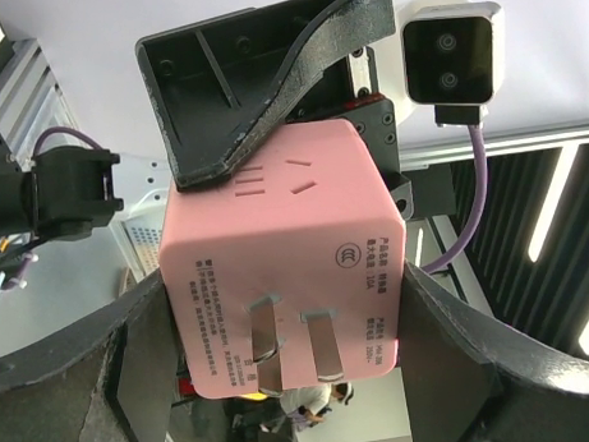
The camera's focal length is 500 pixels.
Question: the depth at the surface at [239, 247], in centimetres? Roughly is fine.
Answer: 12

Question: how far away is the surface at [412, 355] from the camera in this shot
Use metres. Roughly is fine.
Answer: 0.12

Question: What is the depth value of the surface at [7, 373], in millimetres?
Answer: 68

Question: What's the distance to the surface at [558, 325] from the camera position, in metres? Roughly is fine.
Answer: 3.32

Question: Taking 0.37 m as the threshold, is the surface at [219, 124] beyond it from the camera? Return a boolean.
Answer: False

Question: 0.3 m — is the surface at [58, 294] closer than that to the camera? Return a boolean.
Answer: False

